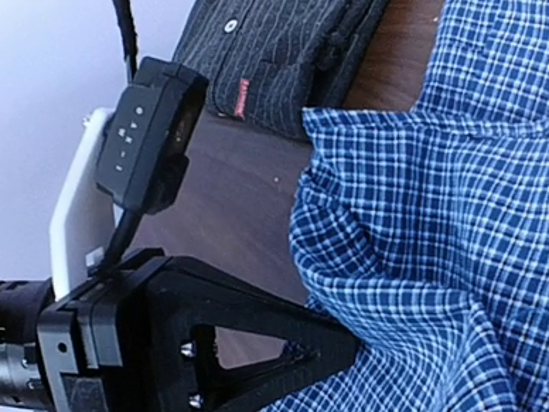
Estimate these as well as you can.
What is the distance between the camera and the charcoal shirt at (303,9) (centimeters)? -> approx. 29.0 cm
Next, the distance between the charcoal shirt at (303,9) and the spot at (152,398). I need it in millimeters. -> approx. 241 mm
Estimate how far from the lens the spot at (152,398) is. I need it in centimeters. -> approx. 16.2 cm
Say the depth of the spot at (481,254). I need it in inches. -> approx. 5.3 in
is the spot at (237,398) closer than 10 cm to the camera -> no
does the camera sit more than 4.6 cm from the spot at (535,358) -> yes
